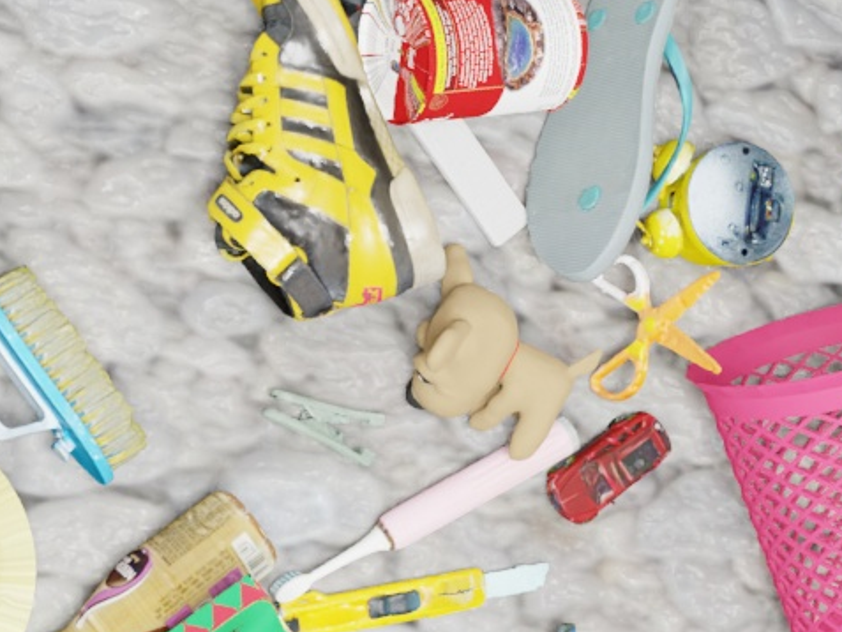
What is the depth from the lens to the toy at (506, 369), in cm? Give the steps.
Edges: (444, 254), (599, 360)
True span parallel to the image plane ≈ 11.7 cm
Span in pixels = √((599 - 444)² + (360 - 254)²) = 188 px
Focal length ≈ 1620 px
Distance = focal length × true span / span in pixels = 1620 × 11.7 / 188 = 100.8 cm
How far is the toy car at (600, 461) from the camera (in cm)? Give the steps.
Edges: (554, 508), (659, 423)
True span parallel to the image plane ≈ 8.9 cm
Span in pixels = √((659 - 554)² + (508 - 423)²) = 135 px
Distance = focal length × true span / span in pixels = 1620 × 8.9 / 135 = 106.8 cm
